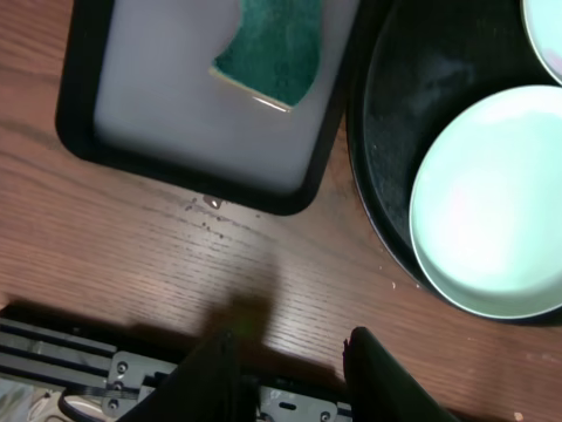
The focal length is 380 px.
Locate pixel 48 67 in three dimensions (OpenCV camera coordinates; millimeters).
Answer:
(-173, -107, 287)

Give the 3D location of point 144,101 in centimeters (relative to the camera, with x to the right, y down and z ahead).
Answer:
(-10.3, -8.3, 29.1)

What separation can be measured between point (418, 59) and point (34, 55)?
0.287 metres

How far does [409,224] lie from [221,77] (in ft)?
0.579

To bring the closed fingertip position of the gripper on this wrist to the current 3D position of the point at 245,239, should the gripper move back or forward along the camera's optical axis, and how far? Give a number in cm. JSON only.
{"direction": "forward", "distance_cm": 22.5}

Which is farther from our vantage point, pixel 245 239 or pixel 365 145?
pixel 245 239

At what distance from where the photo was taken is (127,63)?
0.934ft

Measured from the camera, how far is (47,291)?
330 mm

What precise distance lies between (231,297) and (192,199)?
9.1 centimetres

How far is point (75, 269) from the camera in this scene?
0.325 metres

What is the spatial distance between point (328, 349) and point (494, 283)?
0.515ft

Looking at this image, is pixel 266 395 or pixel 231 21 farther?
pixel 266 395

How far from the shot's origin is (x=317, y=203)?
31.4 centimetres

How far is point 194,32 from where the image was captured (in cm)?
28.0

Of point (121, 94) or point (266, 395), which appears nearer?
point (121, 94)

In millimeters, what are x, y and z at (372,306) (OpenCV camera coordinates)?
(82, 85, 335)

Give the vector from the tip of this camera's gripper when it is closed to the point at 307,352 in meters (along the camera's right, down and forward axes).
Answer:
(0.022, 0.095, 0.250)

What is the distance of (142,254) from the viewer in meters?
0.323

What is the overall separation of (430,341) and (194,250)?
0.747ft

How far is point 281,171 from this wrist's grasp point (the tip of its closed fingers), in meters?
0.218

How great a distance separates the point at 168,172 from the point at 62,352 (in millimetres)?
172

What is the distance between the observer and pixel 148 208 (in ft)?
1.028

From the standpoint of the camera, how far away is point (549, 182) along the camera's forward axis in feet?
0.991

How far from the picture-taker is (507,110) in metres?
0.284

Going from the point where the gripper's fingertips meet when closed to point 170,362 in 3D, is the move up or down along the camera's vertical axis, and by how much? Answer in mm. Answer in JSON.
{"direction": "down", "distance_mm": 91}
